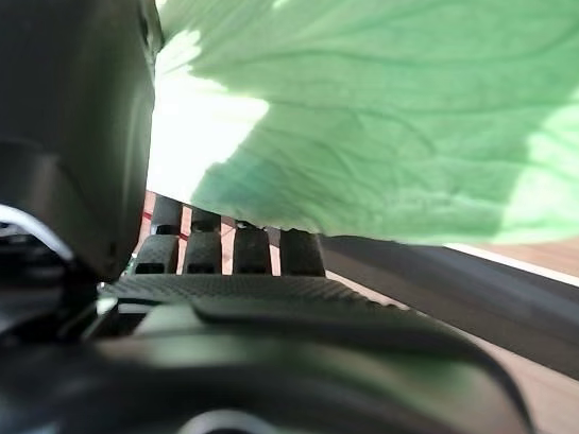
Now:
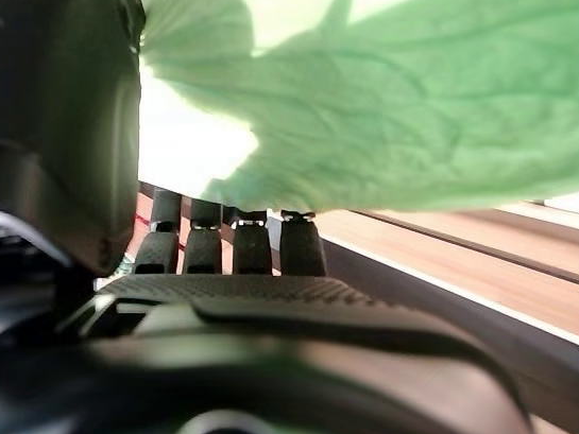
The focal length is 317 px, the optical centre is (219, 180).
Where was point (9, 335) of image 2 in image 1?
on the gripper
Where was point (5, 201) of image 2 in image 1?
on the gripper
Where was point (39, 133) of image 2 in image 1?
on the gripper
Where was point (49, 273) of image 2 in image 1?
on the gripper
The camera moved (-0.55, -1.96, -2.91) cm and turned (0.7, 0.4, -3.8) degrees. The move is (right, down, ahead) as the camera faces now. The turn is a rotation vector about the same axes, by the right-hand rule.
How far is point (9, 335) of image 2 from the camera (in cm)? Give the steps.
Same point in image 1: it moves with the camera, so can't triangulate
Estimated depth ≈ 5.0 cm
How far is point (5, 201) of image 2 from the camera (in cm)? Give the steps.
Same point in image 1: it moves with the camera, so can't triangulate
Estimated depth ≈ 4.5 cm
